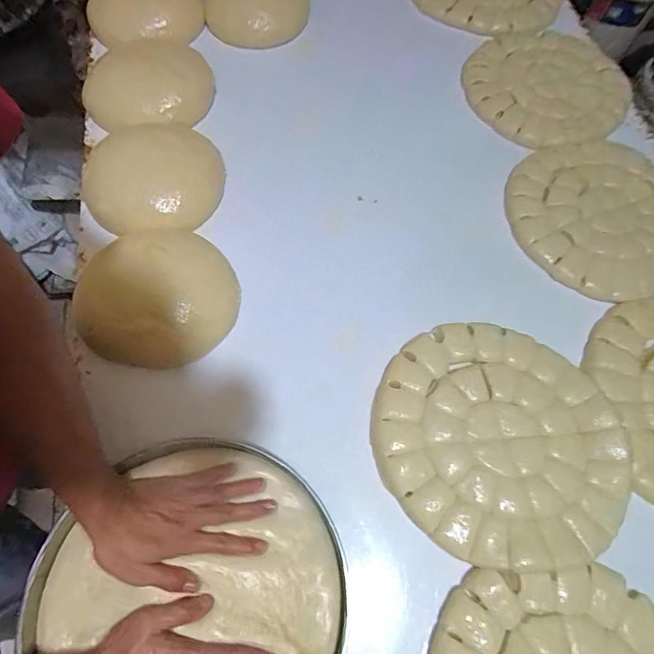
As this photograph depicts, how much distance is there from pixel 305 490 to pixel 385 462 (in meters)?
0.10

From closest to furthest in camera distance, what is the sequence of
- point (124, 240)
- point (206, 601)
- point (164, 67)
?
point (206, 601) → point (124, 240) → point (164, 67)

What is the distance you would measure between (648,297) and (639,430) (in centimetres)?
19.9

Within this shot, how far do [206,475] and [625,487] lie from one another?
49.7 centimetres

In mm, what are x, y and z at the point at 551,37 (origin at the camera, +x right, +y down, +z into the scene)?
(425, -548, 836)

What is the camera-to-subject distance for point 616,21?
1.27 metres

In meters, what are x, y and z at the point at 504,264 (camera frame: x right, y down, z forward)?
(0.274, -0.096, 0.683)

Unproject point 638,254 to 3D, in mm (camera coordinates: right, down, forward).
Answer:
(452, -105, 642)

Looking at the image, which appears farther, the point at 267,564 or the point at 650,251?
the point at 650,251

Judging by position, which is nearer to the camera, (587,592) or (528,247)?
(587,592)

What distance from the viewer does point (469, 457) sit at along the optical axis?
0.53 metres

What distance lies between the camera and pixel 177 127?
2.325ft

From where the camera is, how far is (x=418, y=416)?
1.827 feet

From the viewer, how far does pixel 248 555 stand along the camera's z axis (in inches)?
18.89

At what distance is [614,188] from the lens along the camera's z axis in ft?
2.31

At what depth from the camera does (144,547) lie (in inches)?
17.26

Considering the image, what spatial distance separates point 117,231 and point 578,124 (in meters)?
0.74

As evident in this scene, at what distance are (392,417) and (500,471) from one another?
14.1 centimetres

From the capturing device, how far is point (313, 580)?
1.560 feet

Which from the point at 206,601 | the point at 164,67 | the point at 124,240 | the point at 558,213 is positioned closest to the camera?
the point at 206,601

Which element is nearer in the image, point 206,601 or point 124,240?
point 206,601

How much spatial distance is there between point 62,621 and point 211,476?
0.19m

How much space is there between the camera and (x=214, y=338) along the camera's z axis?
0.58 m
